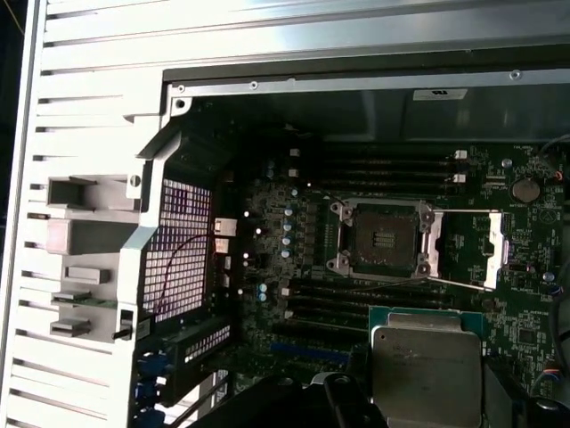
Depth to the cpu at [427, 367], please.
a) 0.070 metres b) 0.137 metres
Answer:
b
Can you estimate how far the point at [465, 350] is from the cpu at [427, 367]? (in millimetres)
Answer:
16 millimetres
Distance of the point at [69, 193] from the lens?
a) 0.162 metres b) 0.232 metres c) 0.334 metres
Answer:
c
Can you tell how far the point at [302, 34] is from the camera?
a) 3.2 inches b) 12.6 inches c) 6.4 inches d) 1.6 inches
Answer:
b
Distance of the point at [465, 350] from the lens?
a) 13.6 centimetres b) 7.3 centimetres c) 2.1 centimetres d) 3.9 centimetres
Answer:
a
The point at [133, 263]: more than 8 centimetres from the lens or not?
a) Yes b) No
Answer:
a
